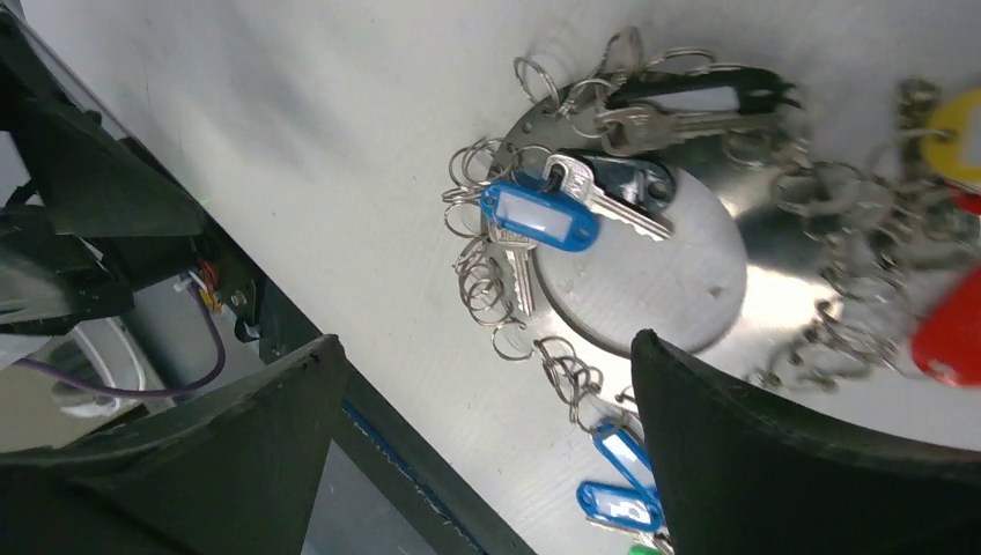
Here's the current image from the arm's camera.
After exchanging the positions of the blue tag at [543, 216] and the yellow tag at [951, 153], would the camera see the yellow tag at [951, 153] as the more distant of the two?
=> yes
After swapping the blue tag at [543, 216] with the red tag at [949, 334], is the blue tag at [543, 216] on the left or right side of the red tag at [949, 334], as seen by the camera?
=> right
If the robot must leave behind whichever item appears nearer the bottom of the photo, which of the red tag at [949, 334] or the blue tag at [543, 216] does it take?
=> the blue tag
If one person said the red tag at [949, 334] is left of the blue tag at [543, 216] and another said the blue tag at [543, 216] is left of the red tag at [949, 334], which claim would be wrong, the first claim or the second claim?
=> the first claim
